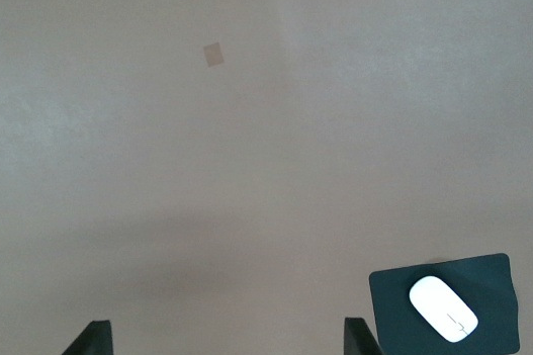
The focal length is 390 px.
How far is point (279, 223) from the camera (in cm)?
58.8
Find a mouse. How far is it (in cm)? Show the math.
Location: (444, 309)
Edges: (416, 282), (469, 335)
Apparent size = sqrt((469 - 416)^2 + (335 - 282)^2) = 75 px
Real size ≈ 11.1 cm
Depth = focal length * real size / apparent size = 390 * 11.1 / 75 = 57.7 cm
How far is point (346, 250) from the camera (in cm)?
58.7
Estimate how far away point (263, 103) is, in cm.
56.7
